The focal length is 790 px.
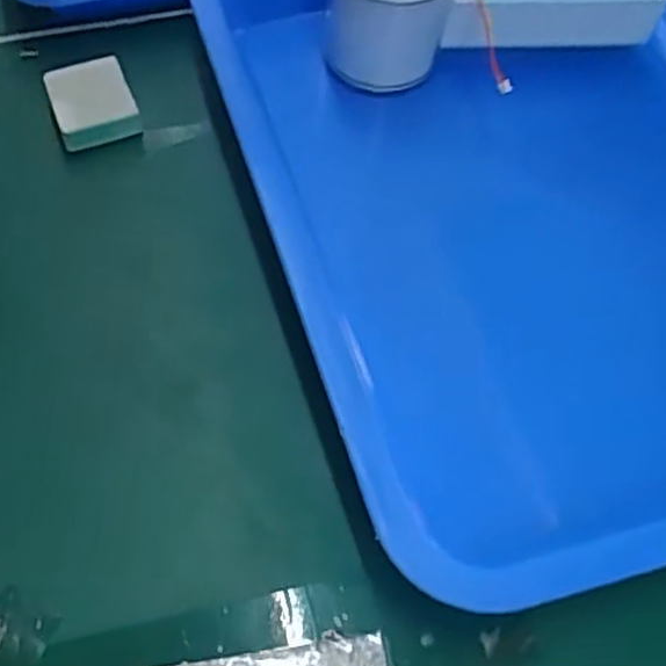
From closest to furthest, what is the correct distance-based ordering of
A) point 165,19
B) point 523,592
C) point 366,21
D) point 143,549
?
point 523,592 → point 143,549 → point 366,21 → point 165,19

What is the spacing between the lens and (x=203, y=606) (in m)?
0.271

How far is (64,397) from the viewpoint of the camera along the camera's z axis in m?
0.308

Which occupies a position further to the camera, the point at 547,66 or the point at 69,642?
the point at 547,66

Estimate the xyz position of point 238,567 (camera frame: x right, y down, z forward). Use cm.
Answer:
(-3.4, 8.5, 27.9)

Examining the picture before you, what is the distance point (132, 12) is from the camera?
0.404m

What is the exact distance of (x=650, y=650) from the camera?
28.0cm

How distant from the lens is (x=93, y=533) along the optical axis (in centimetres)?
27.8

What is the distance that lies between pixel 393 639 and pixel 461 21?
0.271m

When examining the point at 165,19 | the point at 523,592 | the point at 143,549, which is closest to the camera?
the point at 523,592

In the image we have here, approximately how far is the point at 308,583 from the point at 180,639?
0.160 feet

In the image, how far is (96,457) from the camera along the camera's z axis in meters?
0.293

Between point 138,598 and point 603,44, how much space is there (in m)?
0.332

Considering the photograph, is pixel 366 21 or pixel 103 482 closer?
pixel 103 482

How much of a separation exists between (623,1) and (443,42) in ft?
0.273

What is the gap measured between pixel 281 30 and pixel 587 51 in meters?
0.151

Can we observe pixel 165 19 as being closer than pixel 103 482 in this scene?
No

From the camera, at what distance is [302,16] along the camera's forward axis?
41.1 centimetres

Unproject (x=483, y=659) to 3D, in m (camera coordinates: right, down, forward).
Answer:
(0.051, 0.112, 0.272)

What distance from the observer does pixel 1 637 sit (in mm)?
259

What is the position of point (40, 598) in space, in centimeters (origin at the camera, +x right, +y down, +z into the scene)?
(-10.3, 9.3, 26.5)

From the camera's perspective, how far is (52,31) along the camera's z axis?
1.319 ft

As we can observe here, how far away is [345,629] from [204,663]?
1.96 inches
